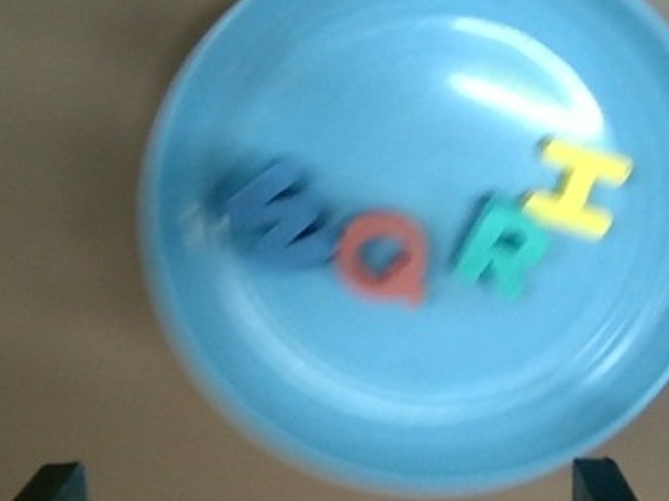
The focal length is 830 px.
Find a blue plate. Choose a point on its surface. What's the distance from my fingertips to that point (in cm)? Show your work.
Where the fingertips would meet: at (331, 470), depth ≈ 16.4 cm
Blue plate: at (408, 65), depth ≈ 29.0 cm
Ahead = object depth − fingertip depth = 29.0 − 16.4 = 12.6 cm
Right of the fingertips ≈ 1.9 cm
Down from the fingertips ≈ -9.6 cm
Straight-line distance = √(ahead² + right² + down²) = √(12.6² + 1.9² + (-9.6)²) = 16.0 cm
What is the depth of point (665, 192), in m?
0.292
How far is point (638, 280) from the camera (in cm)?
30.0
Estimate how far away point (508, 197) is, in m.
0.300
